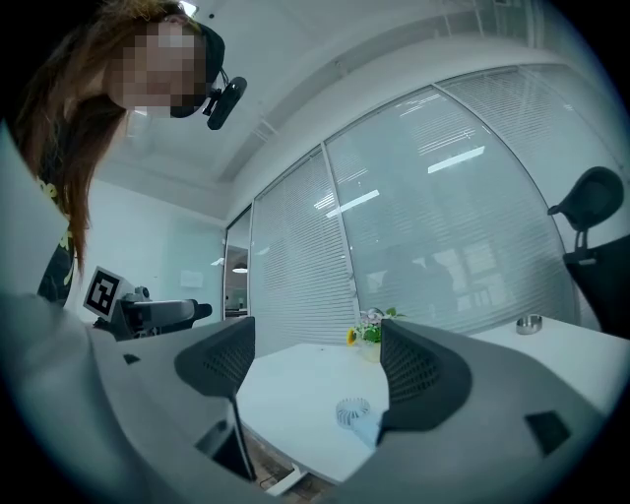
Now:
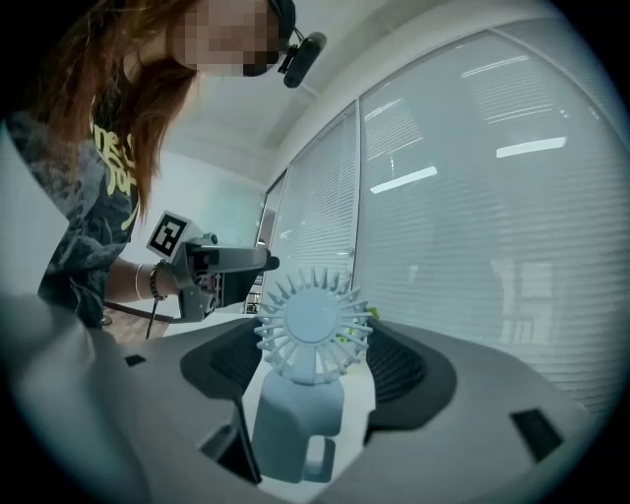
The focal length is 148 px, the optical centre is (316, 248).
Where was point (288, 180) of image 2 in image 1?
[255, 215]
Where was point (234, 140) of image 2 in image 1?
[187, 173]
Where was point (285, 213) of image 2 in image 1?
[257, 245]
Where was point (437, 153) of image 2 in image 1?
[398, 195]
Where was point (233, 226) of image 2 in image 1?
[195, 264]
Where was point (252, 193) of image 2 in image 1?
[211, 229]
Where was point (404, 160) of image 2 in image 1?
[374, 201]
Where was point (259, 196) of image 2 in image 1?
[219, 232]
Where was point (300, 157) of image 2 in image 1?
[266, 192]
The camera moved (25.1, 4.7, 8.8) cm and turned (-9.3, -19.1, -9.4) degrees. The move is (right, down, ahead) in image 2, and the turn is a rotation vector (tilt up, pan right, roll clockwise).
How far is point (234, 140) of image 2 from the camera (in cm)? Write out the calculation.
Match in image 1: (187, 173)
Lens distortion: too large to triangulate
Depth by eye ≈ 228.0 cm
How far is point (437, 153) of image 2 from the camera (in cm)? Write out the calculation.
Match in image 1: (398, 195)
Lens distortion: too large to triangulate
Depth by eye ≈ 37.7 cm
